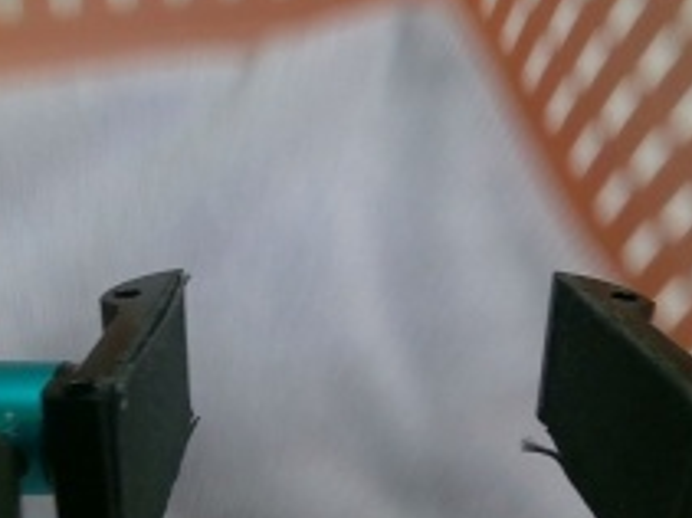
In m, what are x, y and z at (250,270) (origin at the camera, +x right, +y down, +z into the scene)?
(-0.030, 0.004, 0.217)

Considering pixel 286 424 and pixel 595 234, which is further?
pixel 595 234

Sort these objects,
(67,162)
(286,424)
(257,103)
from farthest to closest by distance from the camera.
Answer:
(257,103), (67,162), (286,424)

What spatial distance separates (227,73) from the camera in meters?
0.245

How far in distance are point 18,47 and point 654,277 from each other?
0.212 metres

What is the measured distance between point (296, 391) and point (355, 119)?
9.7 centimetres

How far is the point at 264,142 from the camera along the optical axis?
0.775 ft

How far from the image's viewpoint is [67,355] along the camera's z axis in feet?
0.639

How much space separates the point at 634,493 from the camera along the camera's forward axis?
8.1cm

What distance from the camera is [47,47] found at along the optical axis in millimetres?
228

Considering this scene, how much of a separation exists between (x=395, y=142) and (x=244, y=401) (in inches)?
4.03

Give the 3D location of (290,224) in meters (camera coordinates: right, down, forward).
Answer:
(-0.018, -0.011, 0.225)

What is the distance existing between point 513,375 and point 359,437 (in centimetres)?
5.1

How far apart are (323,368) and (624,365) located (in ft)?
0.426

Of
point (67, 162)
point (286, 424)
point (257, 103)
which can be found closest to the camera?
point (286, 424)

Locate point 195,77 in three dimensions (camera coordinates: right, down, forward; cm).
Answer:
(-5.2, -6.2, 24.2)

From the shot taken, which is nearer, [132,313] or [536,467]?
[132,313]

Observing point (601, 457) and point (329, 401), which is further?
point (329, 401)

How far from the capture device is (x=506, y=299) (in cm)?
22.6

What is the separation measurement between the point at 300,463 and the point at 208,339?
45 mm

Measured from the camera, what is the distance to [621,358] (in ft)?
0.283

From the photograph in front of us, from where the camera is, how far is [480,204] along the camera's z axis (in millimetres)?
241

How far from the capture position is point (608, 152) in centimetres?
23.2
